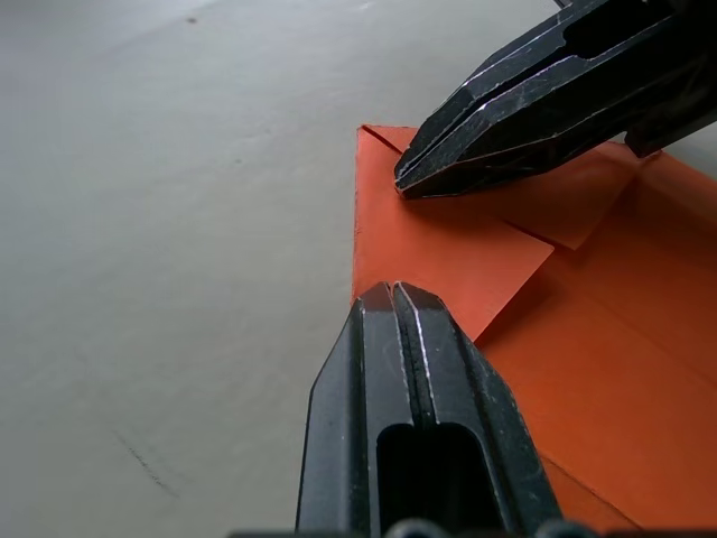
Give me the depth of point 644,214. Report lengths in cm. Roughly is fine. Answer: 13 centimetres.
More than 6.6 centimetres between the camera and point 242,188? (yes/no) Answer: Yes.
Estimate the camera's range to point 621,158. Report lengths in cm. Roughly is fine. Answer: 14 centimetres.
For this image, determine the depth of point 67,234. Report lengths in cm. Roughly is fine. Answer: 12 centimetres.
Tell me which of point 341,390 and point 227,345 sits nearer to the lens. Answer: Point 341,390.
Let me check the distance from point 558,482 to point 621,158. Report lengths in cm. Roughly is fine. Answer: 11 centimetres.
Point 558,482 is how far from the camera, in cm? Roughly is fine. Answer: 8 centimetres.
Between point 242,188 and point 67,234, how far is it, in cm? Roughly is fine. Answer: 5 centimetres.
